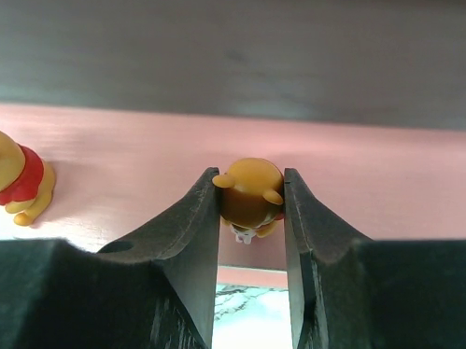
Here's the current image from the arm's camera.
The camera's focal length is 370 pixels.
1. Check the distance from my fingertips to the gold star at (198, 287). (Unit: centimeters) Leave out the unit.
not found
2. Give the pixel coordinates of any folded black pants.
not in view
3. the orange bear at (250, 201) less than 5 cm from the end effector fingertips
yes
